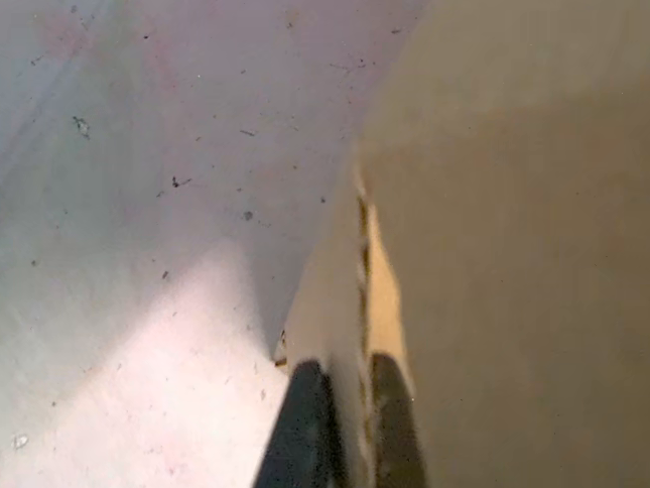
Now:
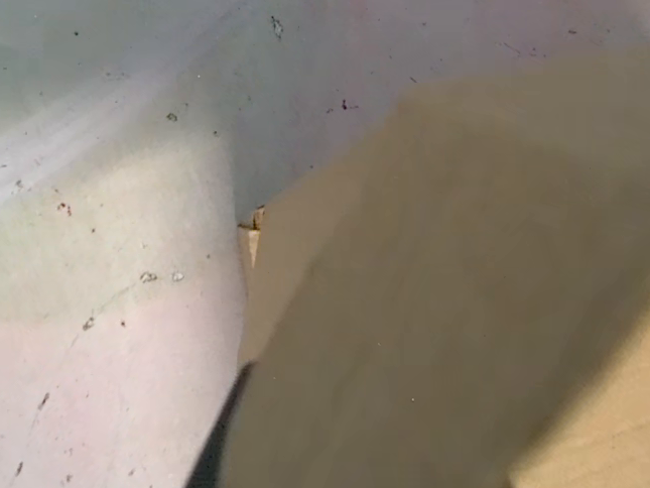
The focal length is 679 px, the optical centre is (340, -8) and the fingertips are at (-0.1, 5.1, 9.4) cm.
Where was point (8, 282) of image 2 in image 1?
out of view
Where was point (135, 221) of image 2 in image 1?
out of view
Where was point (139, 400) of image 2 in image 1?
out of view
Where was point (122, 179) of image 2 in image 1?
out of view
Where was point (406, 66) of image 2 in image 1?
[233, 119]
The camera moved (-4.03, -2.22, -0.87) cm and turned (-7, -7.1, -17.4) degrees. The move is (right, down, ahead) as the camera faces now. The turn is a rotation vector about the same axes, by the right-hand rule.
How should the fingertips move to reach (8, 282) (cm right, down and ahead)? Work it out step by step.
Match in image 1: out of view, so can't triangulate
Depth ≈ 21.4 cm
Right of the camera ≈ -10.4 cm
Down from the camera ≈ 8.5 cm
Offset = (right, down, depth) − fingertips = (-10.4, 8.5, 21.4) − (-0.1, 5.1, 9.4) = (-10.3, 3.4, 12.0) cm
If I closed now, would that point be between the fingertips? no
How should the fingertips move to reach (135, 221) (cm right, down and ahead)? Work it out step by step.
Match in image 1: out of view, so can't triangulate
Depth ≈ 22.6 cm
Right of the camera ≈ -6.8 cm
Down from the camera ≈ 7.1 cm
Offset = (right, down, depth) − fingertips = (-6.8, 7.1, 22.6) − (-0.1, 5.1, 9.4) = (-6.7, 2.0, 13.2) cm
If I closed now, would that point be between the fingertips? no
